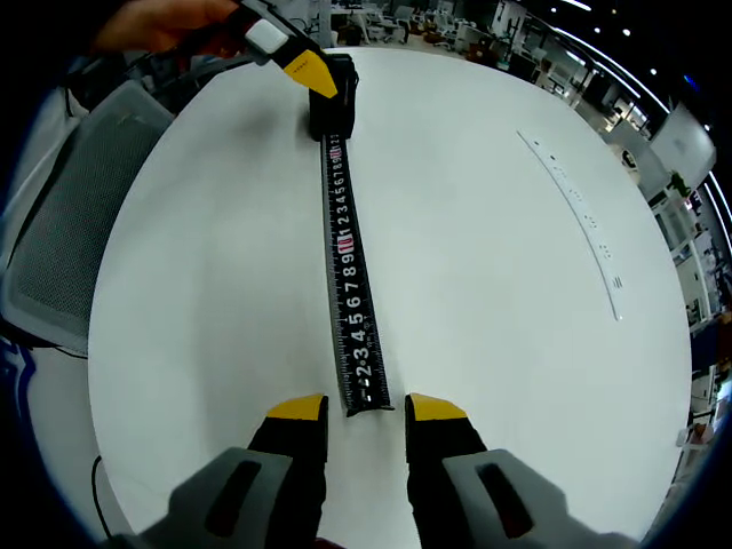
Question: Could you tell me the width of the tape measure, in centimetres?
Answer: 2.4 centimeters

